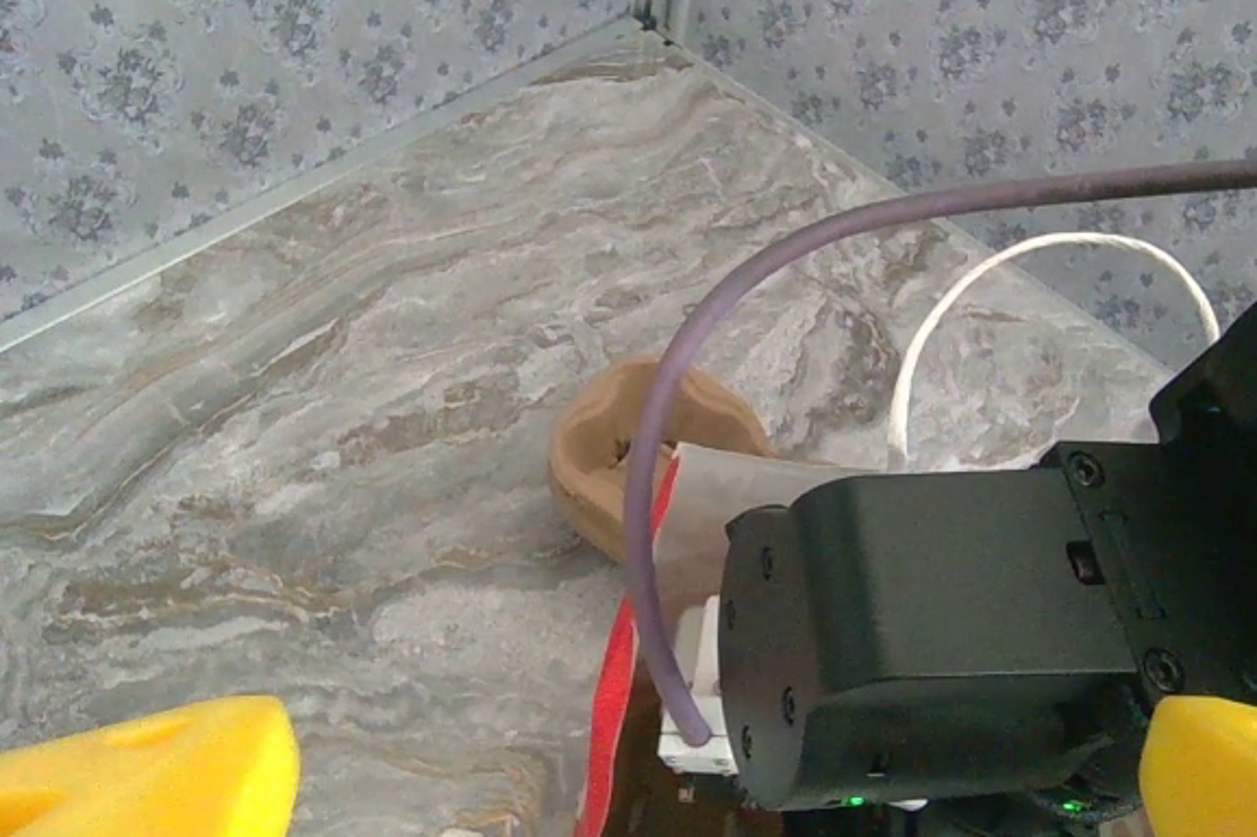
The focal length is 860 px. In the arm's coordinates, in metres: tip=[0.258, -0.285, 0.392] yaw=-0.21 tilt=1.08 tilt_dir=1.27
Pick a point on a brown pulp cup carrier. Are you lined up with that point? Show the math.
Brown pulp cup carrier: pixel (592, 435)
Spot straight below the gripper: below the picture
Error right in the picture ~ -0.021 m
Error up in the picture ~ 0.246 m
Picture right, in the arm's axes = (cos(yaw), sin(yaw)) = (cos(-0.21), sin(-0.21)) = (0.978, -0.208)
Picture up, in the arm's axes = (-sin(yaw), cos(yaw)) = (0.208, 0.978)
Move = error right * picture right + error up * picture up = -0.021 * (0.978, -0.208) + 0.246 * (0.208, 0.978) = (0.031, 0.245) m
Target = tip + move = (0.258, -0.285) + (0.031, 0.245) = (0.289, -0.040) m
Length of the move = sqrt(0.031**2 + 0.245**2) = 0.247 m
Lined up (within 0.02 m)? 0.247 >= 0.02, so no
